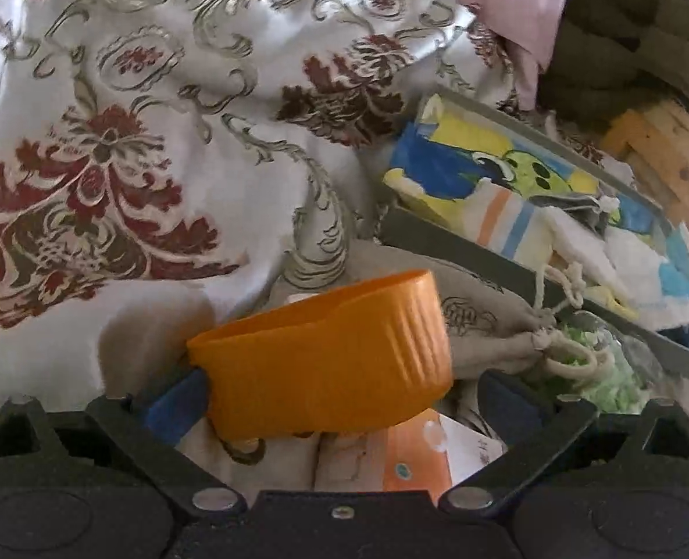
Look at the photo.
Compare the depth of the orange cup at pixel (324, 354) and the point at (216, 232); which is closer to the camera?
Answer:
The orange cup at pixel (324, 354), I think.
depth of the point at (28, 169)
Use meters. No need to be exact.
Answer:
About 0.18 m.
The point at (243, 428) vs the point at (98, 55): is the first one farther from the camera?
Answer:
No.
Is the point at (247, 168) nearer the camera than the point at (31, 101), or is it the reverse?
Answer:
The point at (31, 101) is closer.
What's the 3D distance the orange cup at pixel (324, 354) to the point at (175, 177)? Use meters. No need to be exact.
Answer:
0.16 m or so.
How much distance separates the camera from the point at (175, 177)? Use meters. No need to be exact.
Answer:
It's roughly 0.23 m from the lens.
